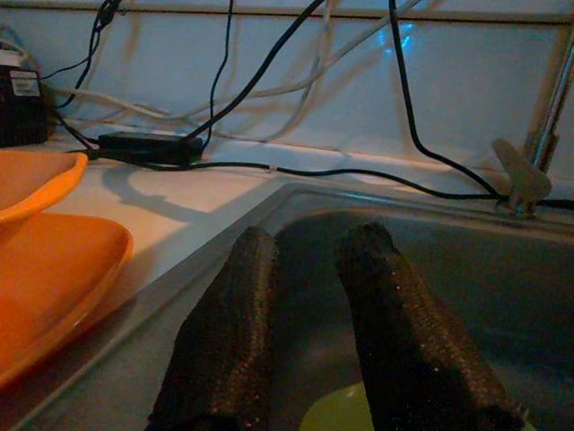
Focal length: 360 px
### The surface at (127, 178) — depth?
418 millimetres

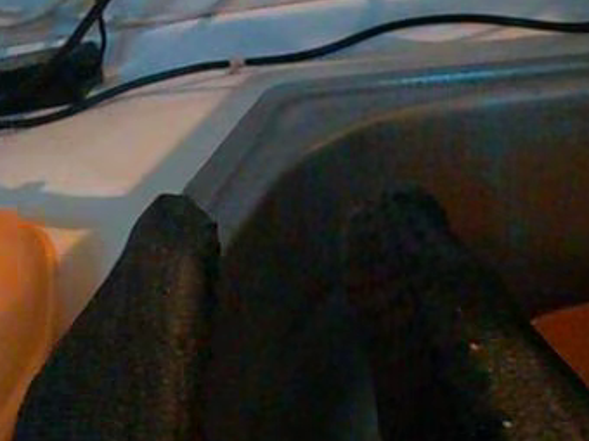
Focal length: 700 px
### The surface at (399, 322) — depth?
79 millimetres

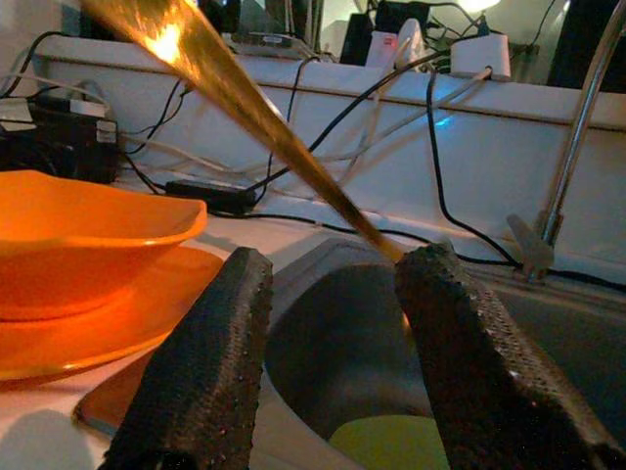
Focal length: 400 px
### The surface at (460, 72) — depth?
488 millimetres

